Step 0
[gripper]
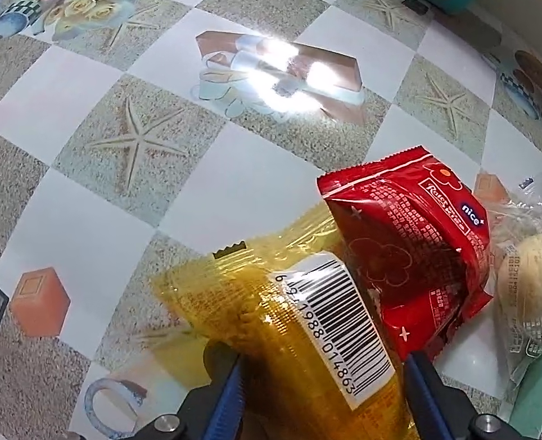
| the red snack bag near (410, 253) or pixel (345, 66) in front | the red snack bag near (410, 253) |
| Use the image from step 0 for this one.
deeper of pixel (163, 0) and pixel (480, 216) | pixel (163, 0) |
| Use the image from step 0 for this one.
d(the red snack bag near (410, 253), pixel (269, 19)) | 6.4 inches |
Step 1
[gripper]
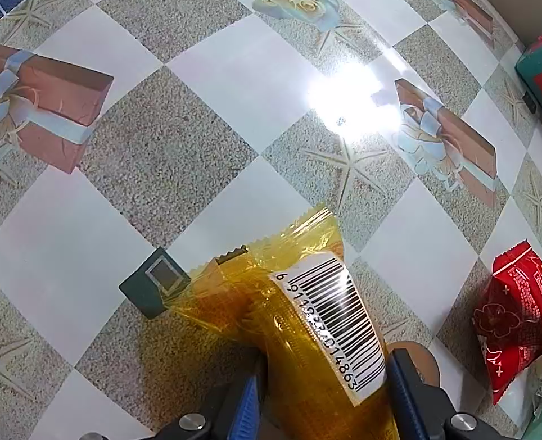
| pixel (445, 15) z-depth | 9.1 inches |
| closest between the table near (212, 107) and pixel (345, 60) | the table near (212, 107) |
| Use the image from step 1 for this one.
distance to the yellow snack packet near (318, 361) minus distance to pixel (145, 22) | -2.2 inches |
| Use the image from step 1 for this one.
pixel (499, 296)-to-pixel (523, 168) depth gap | 2.8 inches |
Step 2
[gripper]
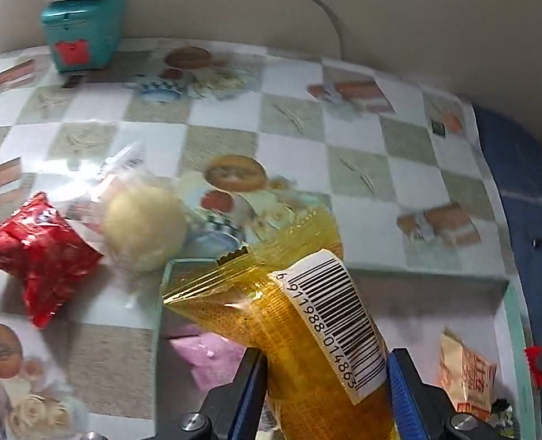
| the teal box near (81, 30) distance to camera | 11.0 inches |
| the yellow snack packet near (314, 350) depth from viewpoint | 3.9 inches |
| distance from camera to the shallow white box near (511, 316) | 9.9 inches |
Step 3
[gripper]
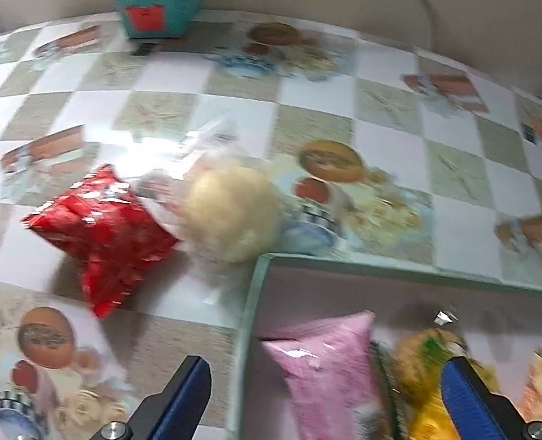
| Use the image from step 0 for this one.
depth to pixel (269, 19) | 7.4 inches |
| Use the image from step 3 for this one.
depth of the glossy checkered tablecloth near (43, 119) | 10.5 inches |
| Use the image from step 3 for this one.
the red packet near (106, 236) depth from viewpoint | 7.2 inches |
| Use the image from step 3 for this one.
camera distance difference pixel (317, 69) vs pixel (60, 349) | 5.0 inches |
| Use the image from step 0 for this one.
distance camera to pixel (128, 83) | 6.3 inches |
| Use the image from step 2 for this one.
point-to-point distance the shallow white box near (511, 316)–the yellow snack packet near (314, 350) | 10.2 inches |
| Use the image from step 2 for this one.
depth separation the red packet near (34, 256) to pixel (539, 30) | 5.0 inches |
